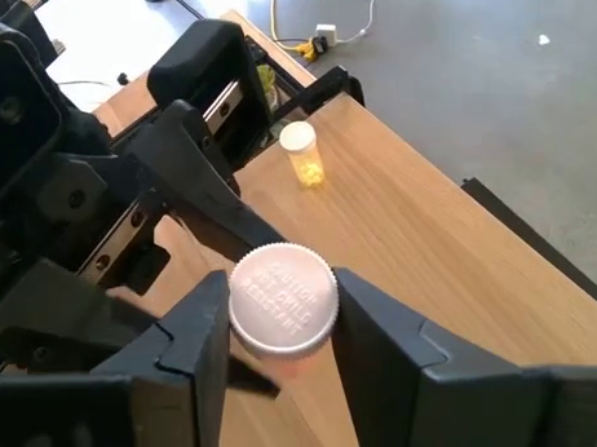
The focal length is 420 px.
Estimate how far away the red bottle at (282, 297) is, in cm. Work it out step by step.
Actual size ~ 2.6 cm
Opposite edges: (282, 243), (282, 357)
Size in pixels = 357 - 243 = 114 px
Distance = focal length * actual size / size in pixels = 420 * 2.6 / 114 = 9.6 cm
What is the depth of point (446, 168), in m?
1.357
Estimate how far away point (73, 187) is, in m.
0.139
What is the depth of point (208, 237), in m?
0.153
